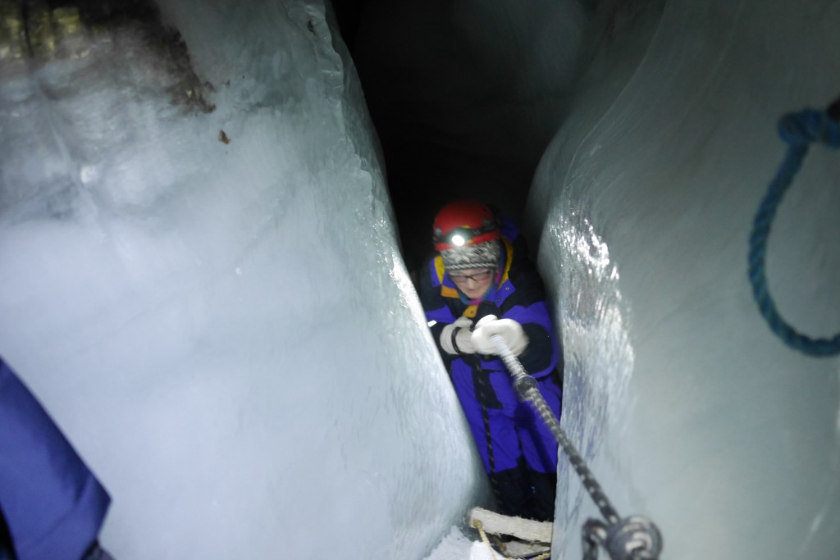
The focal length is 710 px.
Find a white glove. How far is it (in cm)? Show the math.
Pixel: (502, 330)
Edge pixels: (472, 334), (527, 338)
Apparent span = sqrt((527 - 472)^2 + (338 - 334)^2) = 55 px
True span ≈ 17.5 cm
Distance = focal length * true span / apparent span = 710 * 17.5 / 55 = 225.9 cm
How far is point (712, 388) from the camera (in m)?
1.38
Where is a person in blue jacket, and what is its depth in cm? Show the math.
Pixel: (479, 377)
Edge pixels: (461, 201), (534, 518)
Apparent span = sqrt((534 - 461)^2 + (518 - 201)^2) = 325 px
True span ≈ 113.5 cm
Distance = focal length * true span / apparent span = 710 * 113.5 / 325 = 248.0 cm
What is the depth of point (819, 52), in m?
1.33
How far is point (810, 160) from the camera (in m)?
1.33
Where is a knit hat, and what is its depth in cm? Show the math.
Pixel: (472, 256)
Edge pixels: (444, 260), (500, 252)
Apparent span = sqrt((500 - 444)^2 + (260 - 252)^2) = 57 px
True span ≈ 19.3 cm
Distance = focal length * true span / apparent span = 710 * 19.3 / 57 = 240.4 cm
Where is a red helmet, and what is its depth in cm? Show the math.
Pixel: (463, 225)
Edge pixels: (431, 232), (495, 219)
Apparent span = sqrt((495 - 431)^2 + (232 - 219)^2) = 65 px
True span ≈ 21.9 cm
Distance = focal length * true span / apparent span = 710 * 21.9 / 65 = 239.2 cm
